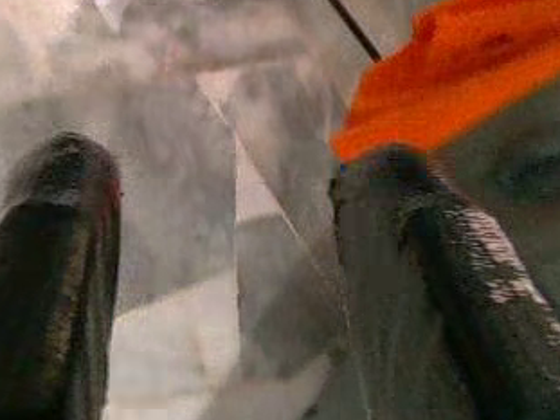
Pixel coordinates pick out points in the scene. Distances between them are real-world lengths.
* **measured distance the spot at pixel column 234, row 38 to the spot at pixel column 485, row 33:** 48 centimetres
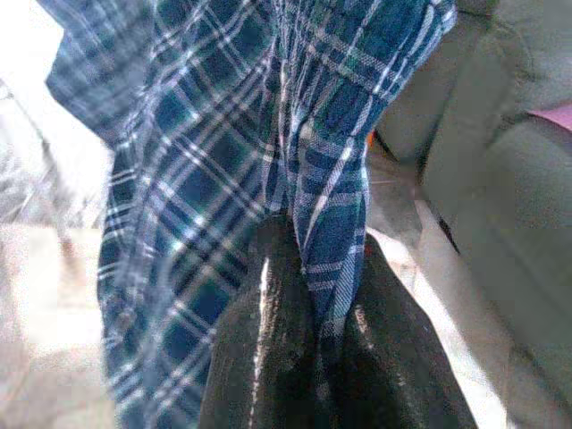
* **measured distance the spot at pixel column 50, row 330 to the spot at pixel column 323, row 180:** 92 centimetres
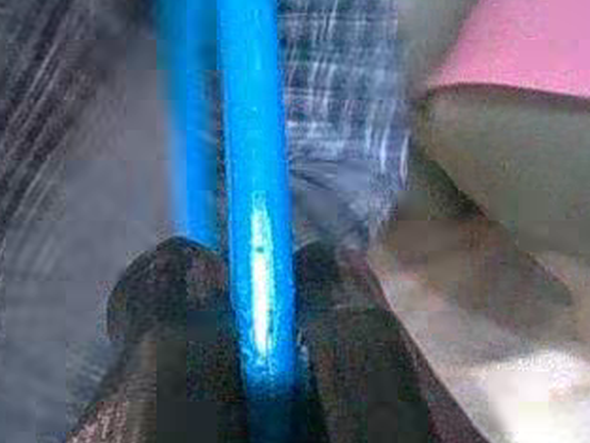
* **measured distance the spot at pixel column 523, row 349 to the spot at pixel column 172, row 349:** 102 centimetres
